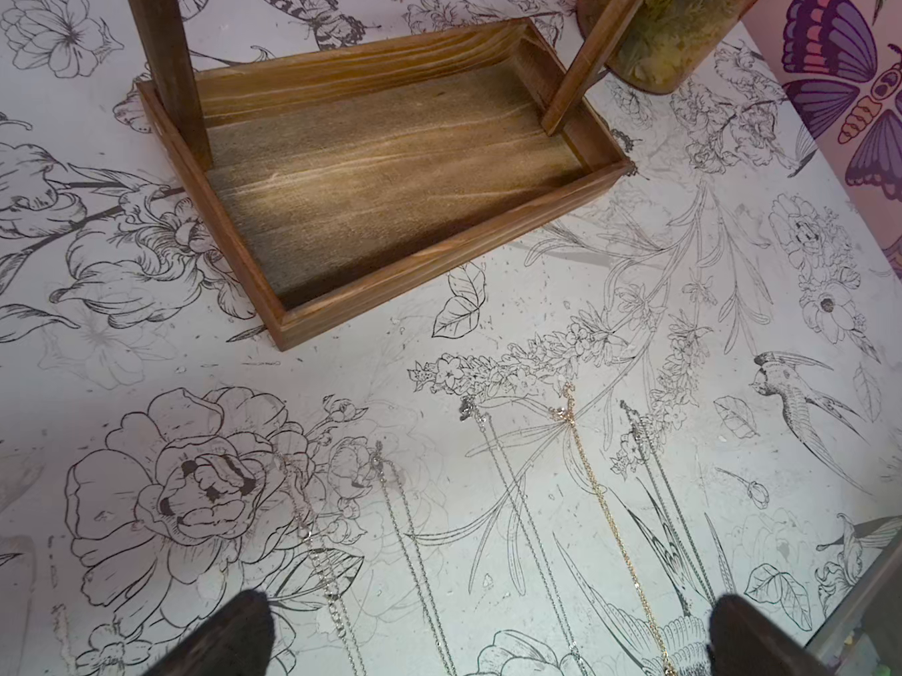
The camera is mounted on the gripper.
Alignment to the jewelry display stand near (363, 164), two components please: lateral and vertical. Roughly is fine. left: 4 inches; up: 2 inches
The jewelry display stand near (363, 164): how far in front of the fingers, along the direction the hand points? Roughly is fine. roughly 11 inches
